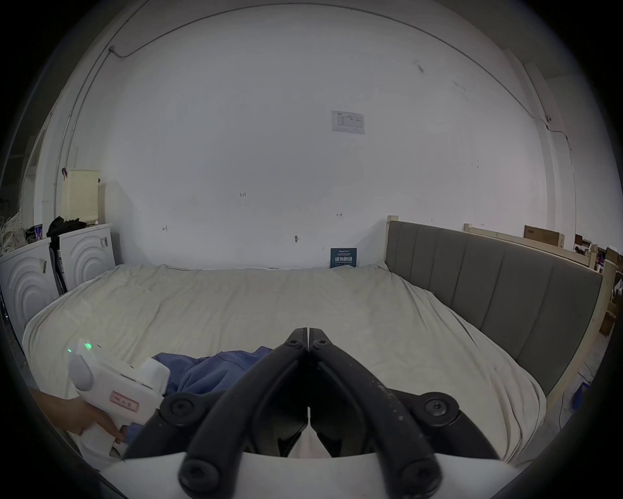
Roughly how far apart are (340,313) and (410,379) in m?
0.333

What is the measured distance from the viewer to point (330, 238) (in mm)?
1180

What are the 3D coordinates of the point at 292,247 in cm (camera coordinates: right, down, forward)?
(-12.3, -1.7, 117.2)

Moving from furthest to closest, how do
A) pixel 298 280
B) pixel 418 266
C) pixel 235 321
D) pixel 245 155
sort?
1. pixel 245 155
2. pixel 298 280
3. pixel 418 266
4. pixel 235 321

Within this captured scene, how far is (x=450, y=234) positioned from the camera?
556 mm

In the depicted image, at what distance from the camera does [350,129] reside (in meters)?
1.038

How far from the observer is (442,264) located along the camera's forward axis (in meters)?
0.587

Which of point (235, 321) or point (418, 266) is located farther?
point (418, 266)

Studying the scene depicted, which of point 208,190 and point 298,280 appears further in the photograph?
point 208,190

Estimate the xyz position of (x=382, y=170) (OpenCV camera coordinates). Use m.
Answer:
(0.474, -0.538, 1.111)

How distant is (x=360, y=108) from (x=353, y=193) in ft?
2.055

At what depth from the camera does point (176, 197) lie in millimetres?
1033

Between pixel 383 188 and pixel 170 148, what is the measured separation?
1.565m

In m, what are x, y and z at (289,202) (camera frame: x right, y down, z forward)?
(-0.140, -0.296, 1.113)

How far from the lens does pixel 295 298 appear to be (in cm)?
71.9

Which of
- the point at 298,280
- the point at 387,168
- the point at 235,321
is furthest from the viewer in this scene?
the point at 387,168

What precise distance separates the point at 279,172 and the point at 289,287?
0.698 meters

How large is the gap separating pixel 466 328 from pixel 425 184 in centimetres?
111.5

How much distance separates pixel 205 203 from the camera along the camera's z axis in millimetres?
1066

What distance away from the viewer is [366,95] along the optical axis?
98.0 cm

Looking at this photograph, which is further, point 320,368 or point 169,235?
point 169,235

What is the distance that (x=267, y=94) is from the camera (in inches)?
36.77

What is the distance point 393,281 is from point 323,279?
357 mm
